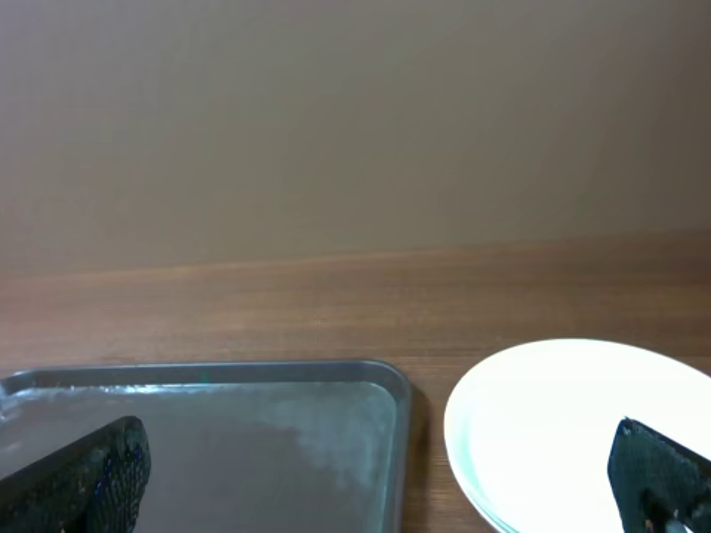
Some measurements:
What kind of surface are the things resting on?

A brown wooden surface

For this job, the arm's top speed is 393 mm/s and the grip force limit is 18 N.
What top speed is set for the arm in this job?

The arm's top speed is set to 393 mm/s.

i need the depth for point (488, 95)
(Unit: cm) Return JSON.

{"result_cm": 53.4}

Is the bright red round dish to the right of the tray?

The round dish is to the right of the tray, but it is white, not red.

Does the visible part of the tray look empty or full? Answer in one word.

Empty

